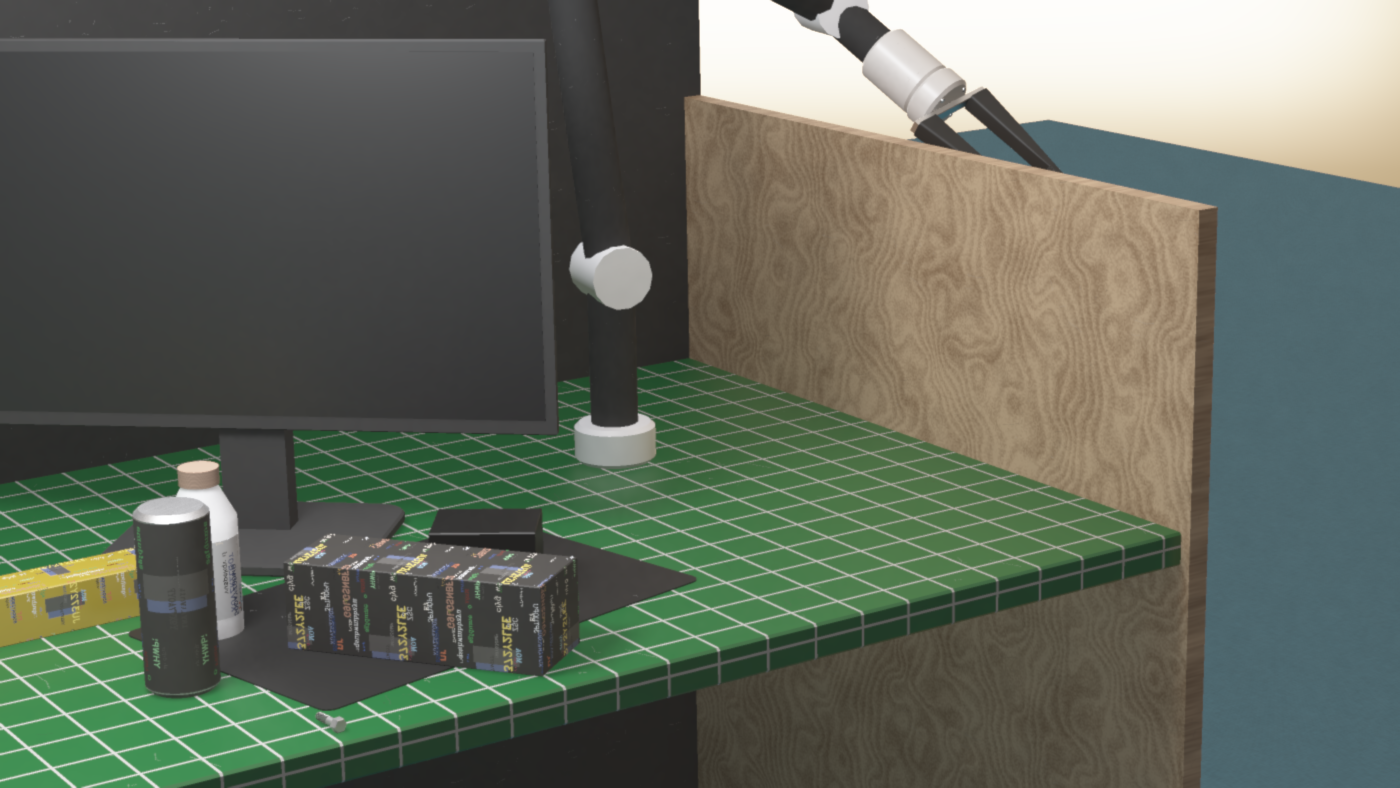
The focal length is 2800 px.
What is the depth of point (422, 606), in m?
2.008
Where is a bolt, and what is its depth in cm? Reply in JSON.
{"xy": [332, 722], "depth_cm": 189.8}
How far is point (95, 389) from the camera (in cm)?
227.9
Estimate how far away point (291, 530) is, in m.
2.298
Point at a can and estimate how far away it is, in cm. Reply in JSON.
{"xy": [177, 597], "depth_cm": 194.3}
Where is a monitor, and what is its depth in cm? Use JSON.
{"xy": [277, 251], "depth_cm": 222.7}
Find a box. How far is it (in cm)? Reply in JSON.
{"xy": [433, 603], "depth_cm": 200.5}
